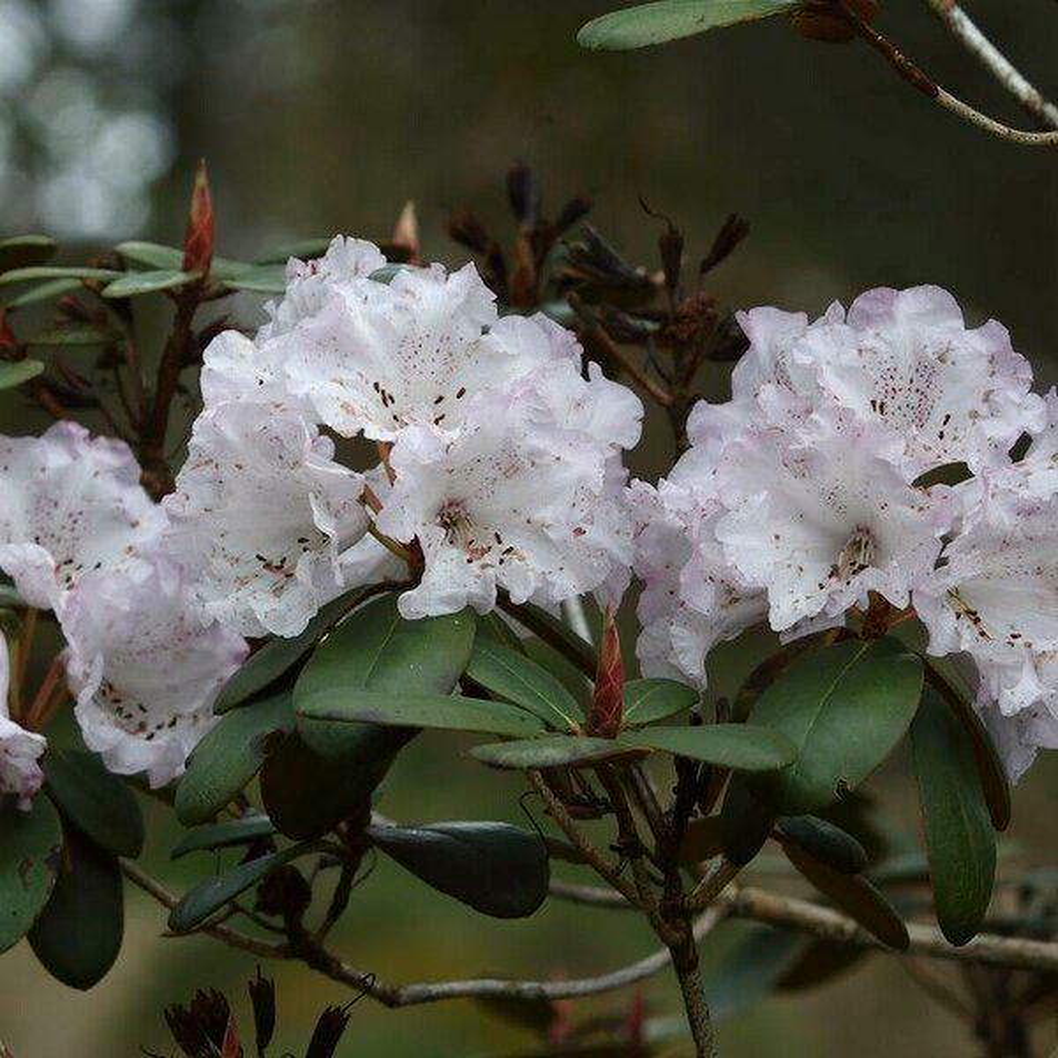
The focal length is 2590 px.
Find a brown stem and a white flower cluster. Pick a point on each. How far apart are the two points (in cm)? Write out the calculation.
Brown stem: pixel (166, 395), depth ≈ 63.0 cm
White flower cluster: pixel (866, 503), depth ≈ 48.2 cm
Offset across the image ≈ 15.4 cm
Depth offset = 63.0 − 48.2 = 14.8 cm
Total distance = √(offset across the image² + depth offset²) = √(15.4² + 14.8²) = 21.4 cm
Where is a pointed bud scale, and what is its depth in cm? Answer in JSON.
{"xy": [609, 683], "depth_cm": 47.0}
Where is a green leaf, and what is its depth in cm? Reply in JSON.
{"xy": [953, 820], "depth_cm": 49.2}
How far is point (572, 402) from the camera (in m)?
0.499
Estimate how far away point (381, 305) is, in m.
0.508
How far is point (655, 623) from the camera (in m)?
0.516
